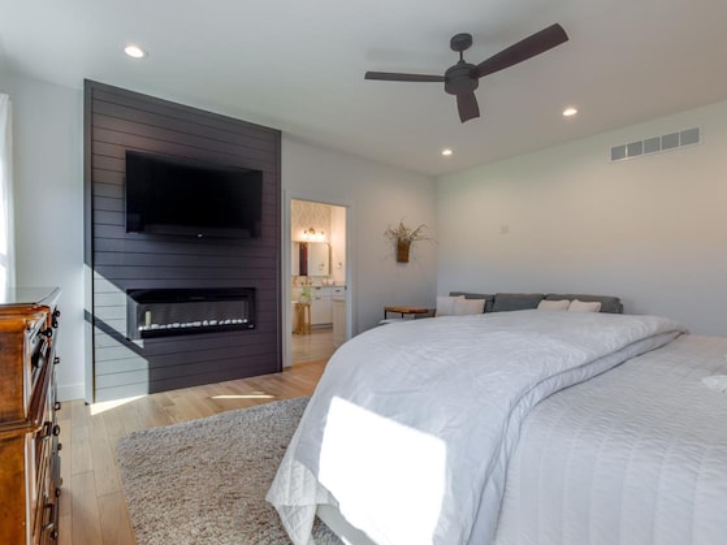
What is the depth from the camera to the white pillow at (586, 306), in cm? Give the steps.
Edge pixels: (568, 305), (601, 306)
Actual size parallel to the image plane ≈ 35.2 cm
Size in pixels = √((601 − 568)² + (306 − 305)²) = 33 px
Focal length ≈ 370 px
Distance = focal length × actual size ÷ size in pixels = 370 × 35.2 ÷ 33 = 394.7 cm
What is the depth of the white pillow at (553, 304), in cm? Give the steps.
Edge pixels: (538, 304), (570, 304)
Actual size parallel to the image plane ≈ 36.9 cm
Size in pixels = 570 − 538 = 32 px
Distance = focal length × actual size ÷ size in pixels = 370 × 36.9 ÷ 32 = 426.7 cm
